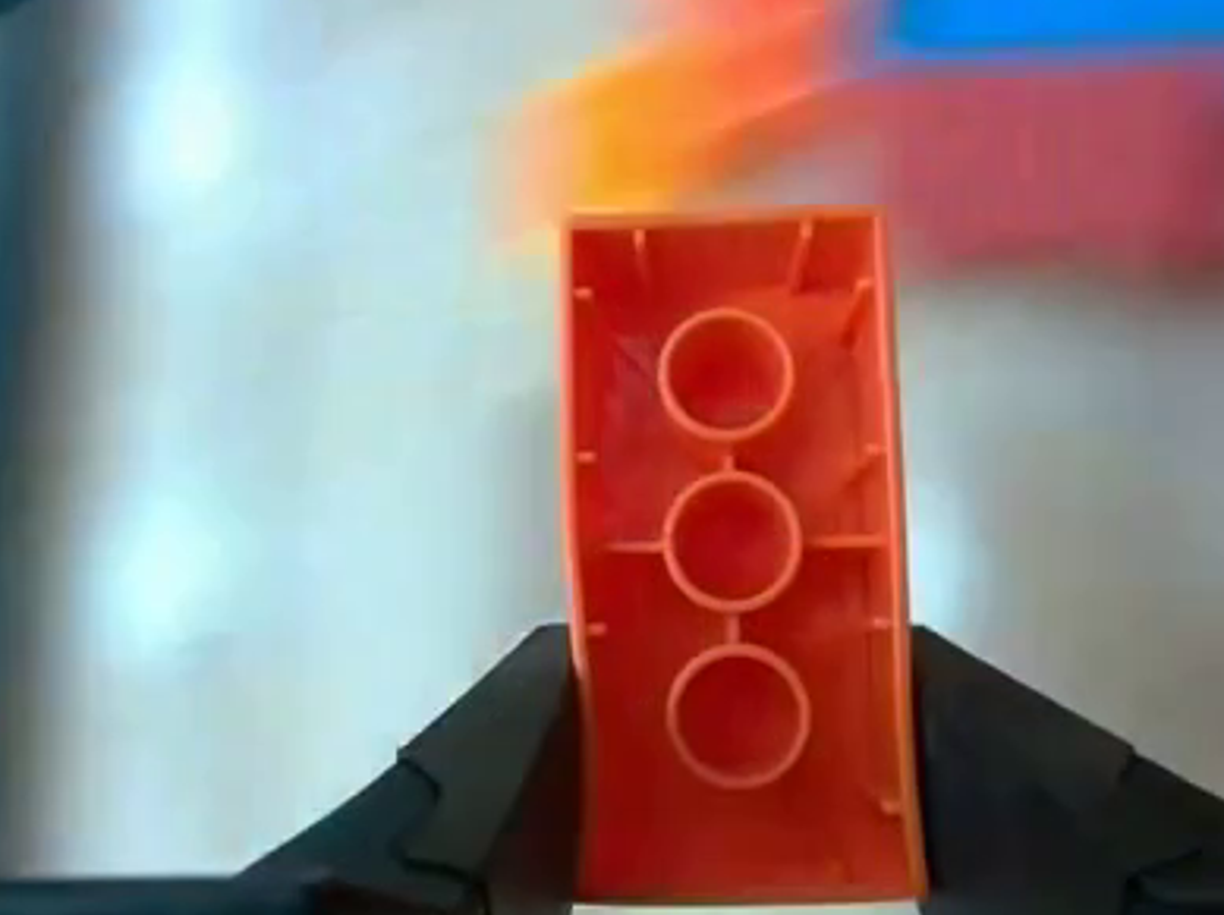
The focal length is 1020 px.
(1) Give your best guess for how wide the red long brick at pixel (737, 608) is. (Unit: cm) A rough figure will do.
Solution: 3
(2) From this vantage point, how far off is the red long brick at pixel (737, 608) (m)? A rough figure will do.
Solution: 0.09
